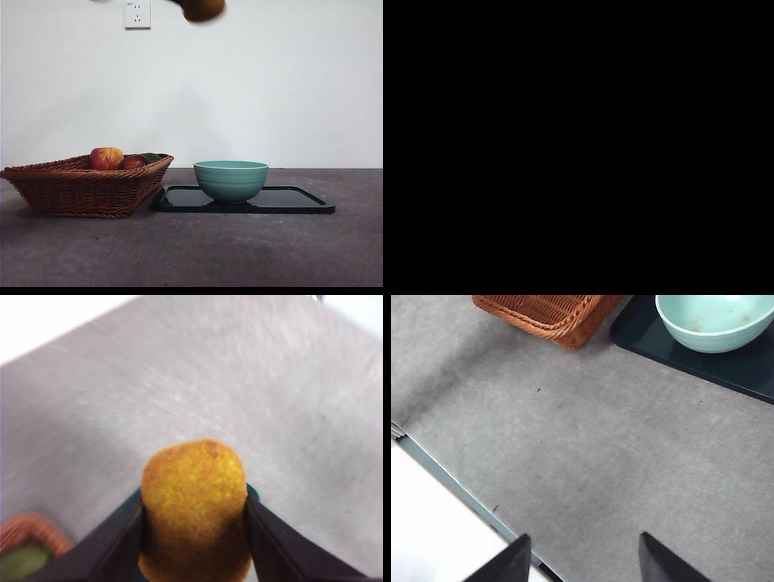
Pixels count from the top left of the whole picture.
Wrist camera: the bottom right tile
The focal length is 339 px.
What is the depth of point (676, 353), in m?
0.381
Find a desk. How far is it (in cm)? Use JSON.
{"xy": [600, 449], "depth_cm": 36.8}
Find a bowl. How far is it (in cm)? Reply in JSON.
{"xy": [720, 314], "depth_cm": 37.8}
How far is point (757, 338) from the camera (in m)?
0.355
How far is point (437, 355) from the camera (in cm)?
53.3
